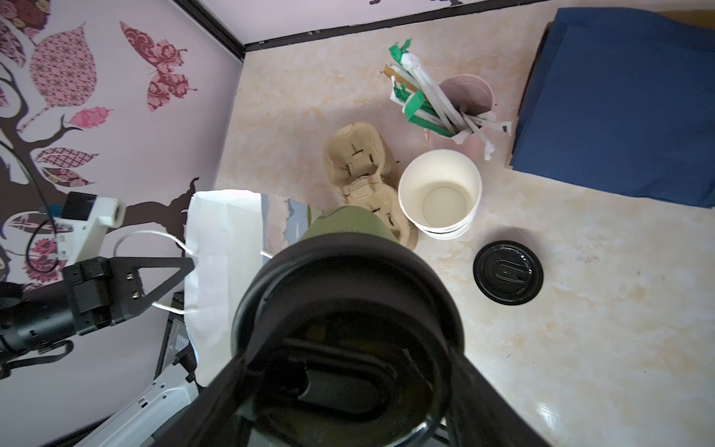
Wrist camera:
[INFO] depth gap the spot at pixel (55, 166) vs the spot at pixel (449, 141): 123 millimetres
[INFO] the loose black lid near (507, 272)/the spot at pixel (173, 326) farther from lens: The spot at pixel (173, 326)
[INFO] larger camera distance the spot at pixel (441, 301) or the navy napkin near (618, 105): The navy napkin near (618, 105)
